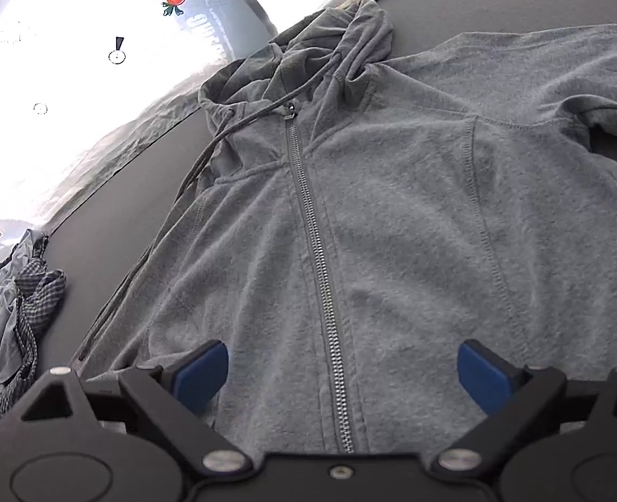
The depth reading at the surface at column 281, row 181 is 312 mm.
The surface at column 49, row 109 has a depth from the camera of 568 mm.
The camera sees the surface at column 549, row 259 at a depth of 168 mm.
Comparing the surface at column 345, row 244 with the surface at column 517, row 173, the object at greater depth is the surface at column 345, row 244.
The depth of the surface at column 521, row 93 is 234 mm.
